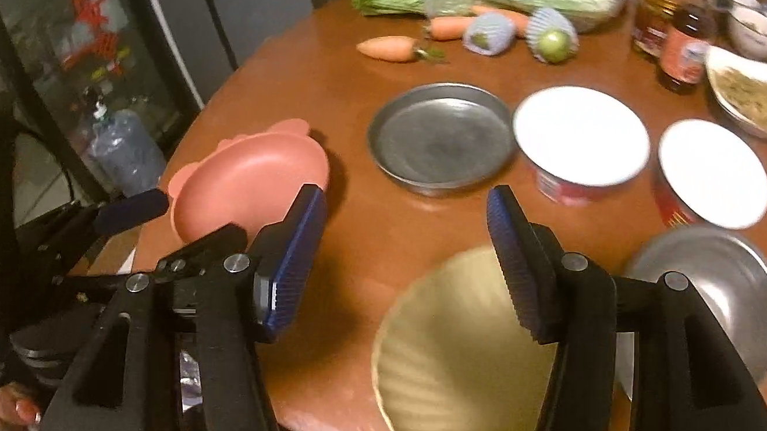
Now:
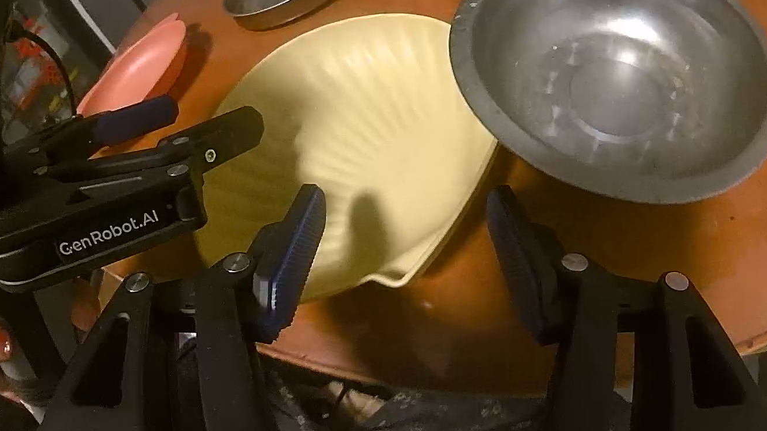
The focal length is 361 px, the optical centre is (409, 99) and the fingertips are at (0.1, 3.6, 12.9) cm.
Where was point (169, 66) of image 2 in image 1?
[300, 192]
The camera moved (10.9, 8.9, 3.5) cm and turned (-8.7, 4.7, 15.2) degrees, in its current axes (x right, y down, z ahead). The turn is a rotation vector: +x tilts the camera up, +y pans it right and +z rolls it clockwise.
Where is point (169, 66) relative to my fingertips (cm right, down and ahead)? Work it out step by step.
In image 1: (300, 192)
Lens distortion: too large to triangulate
Depth by eye ≈ 23.4 cm
Right of the camera ≈ -18.7 cm
Down from the camera ≈ -2.6 cm
From the fingertips = (right, down, depth) − fingertips = (-18.7, -2.6, 23.4) − (0.1, 3.6, 12.9) = (-18.8, -6.2, 10.5) cm
Between the fingers? no
